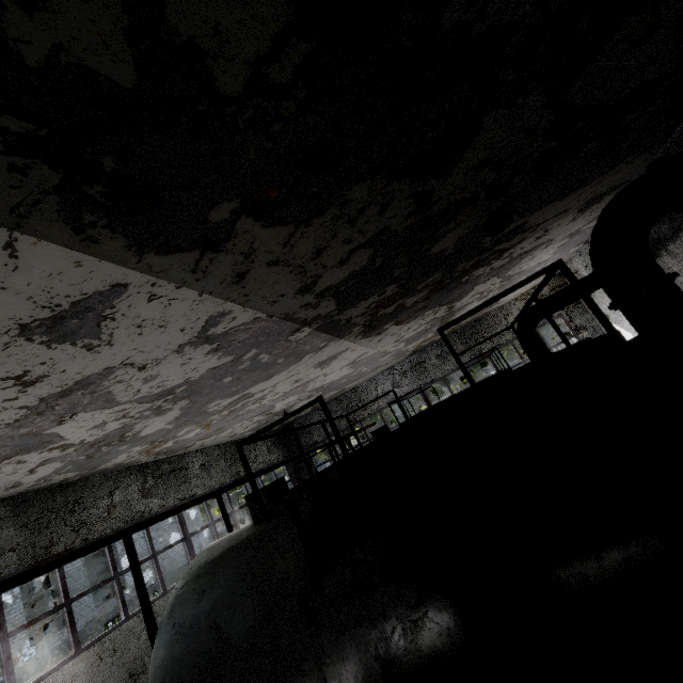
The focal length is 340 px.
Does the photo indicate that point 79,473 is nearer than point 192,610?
No

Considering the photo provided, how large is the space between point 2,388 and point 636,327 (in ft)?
27.3

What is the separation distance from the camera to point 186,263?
4125 millimetres

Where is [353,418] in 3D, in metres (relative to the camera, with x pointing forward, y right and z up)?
(20.20, 0.73, -4.58)

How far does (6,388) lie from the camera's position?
15.5 feet

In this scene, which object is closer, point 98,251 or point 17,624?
point 98,251

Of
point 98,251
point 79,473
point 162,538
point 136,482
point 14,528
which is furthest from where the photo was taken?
point 162,538

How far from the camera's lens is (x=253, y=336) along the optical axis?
6.99m

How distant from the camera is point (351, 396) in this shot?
20391 mm

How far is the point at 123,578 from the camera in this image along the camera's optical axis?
1230 inches

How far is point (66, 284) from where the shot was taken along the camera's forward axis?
3584 millimetres

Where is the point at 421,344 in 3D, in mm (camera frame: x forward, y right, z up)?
(17422, 4056, -136)

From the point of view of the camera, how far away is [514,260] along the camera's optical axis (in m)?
11.2

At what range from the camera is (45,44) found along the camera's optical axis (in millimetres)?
1965

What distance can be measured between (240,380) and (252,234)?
572 cm

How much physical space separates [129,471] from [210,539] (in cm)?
5970

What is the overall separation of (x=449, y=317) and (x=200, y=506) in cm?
7003

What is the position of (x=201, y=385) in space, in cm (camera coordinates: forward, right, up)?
(814, -335, -106)

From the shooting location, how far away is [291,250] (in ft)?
16.1

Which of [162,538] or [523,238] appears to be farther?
[162,538]

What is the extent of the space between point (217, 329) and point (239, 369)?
8.46 feet

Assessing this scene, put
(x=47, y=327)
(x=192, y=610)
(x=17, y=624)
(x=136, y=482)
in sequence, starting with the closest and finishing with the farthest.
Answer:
(x=47, y=327)
(x=192, y=610)
(x=136, y=482)
(x=17, y=624)

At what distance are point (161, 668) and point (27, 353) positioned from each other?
4220 mm
